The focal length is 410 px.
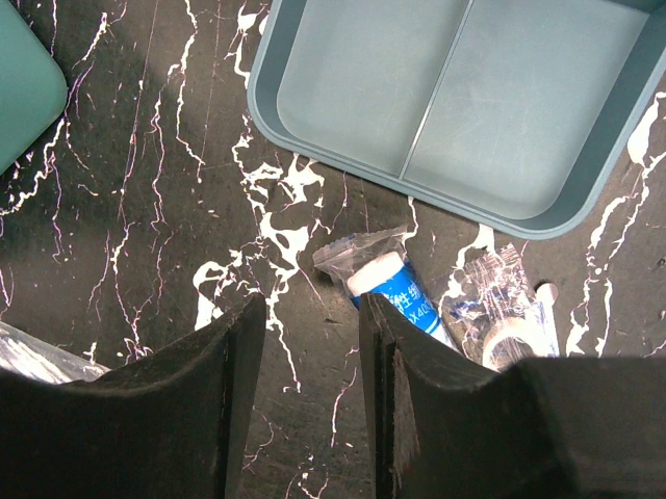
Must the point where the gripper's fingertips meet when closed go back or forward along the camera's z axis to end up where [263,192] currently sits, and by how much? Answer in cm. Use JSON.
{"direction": "forward", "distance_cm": 6.8}

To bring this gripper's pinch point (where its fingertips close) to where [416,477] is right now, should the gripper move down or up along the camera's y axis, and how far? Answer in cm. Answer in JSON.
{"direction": "down", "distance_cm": 2.3}

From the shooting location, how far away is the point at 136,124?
22.1cm

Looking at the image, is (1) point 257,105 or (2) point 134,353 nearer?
(1) point 257,105

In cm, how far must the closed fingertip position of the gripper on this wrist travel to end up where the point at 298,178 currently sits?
8.5

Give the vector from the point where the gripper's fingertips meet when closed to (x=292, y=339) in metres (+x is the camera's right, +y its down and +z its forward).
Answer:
(-0.015, 0.032, 0.081)

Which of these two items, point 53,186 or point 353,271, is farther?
point 53,186

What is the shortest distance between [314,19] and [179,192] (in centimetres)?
11.3

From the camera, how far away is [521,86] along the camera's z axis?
0.186 metres

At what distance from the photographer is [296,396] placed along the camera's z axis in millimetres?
237

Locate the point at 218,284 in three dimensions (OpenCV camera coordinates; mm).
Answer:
(-65, 18, 232)

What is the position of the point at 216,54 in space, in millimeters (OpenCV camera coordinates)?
(-59, -101, 207)

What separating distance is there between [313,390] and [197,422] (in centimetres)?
17.1

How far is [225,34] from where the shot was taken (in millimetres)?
204

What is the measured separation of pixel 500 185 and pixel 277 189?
11.1 centimetres

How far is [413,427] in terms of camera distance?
67mm

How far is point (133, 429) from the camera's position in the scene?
0.164ft

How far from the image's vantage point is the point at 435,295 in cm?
21.2

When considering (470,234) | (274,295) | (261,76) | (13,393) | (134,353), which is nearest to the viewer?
(13,393)

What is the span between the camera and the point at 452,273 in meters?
0.209

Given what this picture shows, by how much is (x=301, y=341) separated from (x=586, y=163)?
0.165 meters

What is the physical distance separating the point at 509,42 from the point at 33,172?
0.265m

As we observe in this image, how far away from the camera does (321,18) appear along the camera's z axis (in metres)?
0.194

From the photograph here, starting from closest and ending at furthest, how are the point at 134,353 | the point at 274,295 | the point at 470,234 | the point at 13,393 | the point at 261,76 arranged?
the point at 13,393, the point at 261,76, the point at 470,234, the point at 274,295, the point at 134,353

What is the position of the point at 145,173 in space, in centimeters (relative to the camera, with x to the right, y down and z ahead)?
(-10.5, -4.5, 22.6)

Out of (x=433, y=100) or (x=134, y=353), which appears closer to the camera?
(x=433, y=100)

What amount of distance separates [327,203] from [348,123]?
1.62 inches
